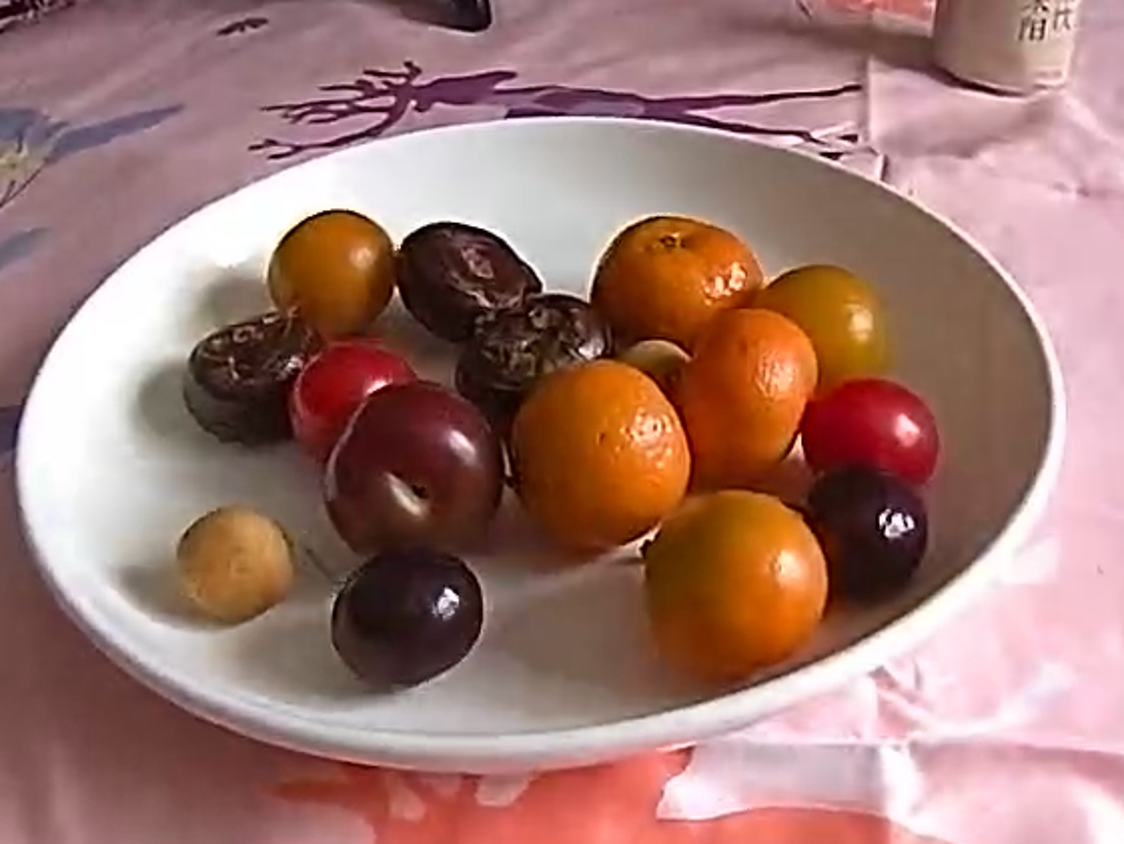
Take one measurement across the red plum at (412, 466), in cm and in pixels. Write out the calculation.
Real size ≈ 3.8 cm
Endpoints: (324, 470), (500, 463)
Size in the image = √((500 - 324)² + (470 - 463)²) = 176 px
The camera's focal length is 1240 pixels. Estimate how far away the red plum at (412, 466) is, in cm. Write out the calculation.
Depth = focal length · real size / size in the image = 1240 · 3.8 / 176 = 26.8 cm
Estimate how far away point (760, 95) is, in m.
0.475
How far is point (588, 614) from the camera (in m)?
0.265
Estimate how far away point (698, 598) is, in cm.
23.4
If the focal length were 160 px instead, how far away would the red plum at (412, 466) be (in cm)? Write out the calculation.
Depth = focal length · real size / size in the image = 160 · 3.8 / 176 = 3.5 cm
